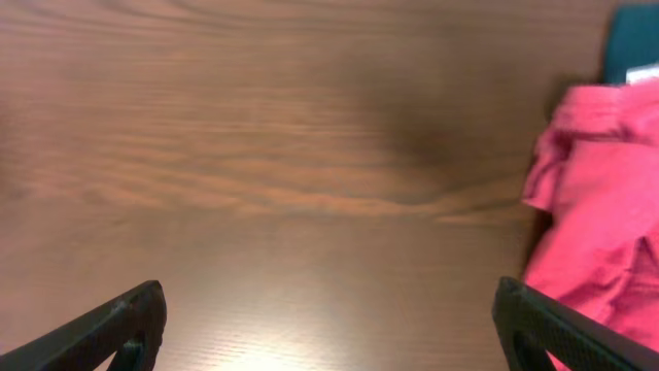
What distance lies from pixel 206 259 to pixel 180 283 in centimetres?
3.2

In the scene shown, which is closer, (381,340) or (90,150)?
(381,340)

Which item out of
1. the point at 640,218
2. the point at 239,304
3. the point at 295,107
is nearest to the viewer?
the point at 640,218

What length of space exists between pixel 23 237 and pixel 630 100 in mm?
575

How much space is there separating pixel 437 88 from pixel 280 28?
173 millimetres

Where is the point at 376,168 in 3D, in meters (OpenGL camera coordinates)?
(0.046, 0.014, -0.310)

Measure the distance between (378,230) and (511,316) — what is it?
0.692ft

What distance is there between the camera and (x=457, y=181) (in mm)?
300

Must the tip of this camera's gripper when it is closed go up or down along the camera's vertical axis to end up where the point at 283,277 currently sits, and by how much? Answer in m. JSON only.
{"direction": "down", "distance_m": 0.048}

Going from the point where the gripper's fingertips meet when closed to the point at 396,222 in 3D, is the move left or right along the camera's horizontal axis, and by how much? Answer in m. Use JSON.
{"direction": "right", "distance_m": 0.063}

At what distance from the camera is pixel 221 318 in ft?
0.97

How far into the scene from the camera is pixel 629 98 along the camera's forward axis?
0.912ft

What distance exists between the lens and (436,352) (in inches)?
10.72

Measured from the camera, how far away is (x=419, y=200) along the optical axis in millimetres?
300

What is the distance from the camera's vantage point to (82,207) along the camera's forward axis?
0.33 m

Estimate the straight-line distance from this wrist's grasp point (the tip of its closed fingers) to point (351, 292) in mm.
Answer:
204

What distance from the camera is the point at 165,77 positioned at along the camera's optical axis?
353mm

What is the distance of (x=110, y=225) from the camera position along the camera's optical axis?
1.067 ft

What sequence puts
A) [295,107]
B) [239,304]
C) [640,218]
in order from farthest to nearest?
[295,107], [239,304], [640,218]

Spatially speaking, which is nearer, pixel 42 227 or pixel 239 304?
pixel 239 304

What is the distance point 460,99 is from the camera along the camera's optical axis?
1.037 feet

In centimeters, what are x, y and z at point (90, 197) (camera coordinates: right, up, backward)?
(-23.8, -1.3, -33.4)

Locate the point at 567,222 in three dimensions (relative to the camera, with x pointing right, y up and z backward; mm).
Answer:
(178, -28, -245)

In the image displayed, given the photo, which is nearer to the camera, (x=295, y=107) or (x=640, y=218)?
(x=640, y=218)

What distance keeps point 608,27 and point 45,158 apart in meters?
0.58

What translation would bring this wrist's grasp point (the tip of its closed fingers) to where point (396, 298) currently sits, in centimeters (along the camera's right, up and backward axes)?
(6.0, -6.2, -19.0)

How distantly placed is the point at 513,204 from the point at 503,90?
10.9cm
